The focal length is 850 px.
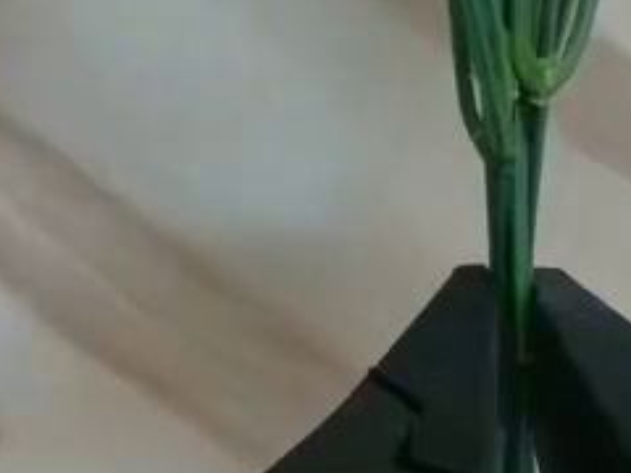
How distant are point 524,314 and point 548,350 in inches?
0.49

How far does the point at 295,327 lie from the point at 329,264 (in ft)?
0.04

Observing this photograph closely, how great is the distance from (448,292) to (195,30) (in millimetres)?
81

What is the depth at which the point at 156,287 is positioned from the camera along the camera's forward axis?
6.19 inches

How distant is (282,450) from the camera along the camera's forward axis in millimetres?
158

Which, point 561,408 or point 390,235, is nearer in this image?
point 561,408

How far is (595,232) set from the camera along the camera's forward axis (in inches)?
5.93

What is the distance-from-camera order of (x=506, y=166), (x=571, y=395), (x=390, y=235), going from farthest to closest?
(x=390, y=235), (x=506, y=166), (x=571, y=395)

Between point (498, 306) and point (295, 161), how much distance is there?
2.67 inches

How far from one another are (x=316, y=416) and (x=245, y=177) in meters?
0.04

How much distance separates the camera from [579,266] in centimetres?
15.5

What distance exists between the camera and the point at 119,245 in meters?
0.16

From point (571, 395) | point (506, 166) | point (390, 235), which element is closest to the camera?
point (571, 395)

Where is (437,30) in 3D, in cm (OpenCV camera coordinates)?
(2.2, -3.7, 15.2)

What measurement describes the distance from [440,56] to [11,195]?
79 mm

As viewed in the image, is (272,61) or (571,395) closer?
(571,395)

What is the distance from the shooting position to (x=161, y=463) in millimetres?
160

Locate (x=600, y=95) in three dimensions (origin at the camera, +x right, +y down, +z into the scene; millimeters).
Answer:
(52, -25, 149)

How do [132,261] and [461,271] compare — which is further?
[132,261]

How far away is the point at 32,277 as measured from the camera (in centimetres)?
16.0

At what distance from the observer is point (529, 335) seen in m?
0.10

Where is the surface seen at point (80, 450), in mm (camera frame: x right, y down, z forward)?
(-40, 37, 161)

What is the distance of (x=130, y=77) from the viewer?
0.16 m
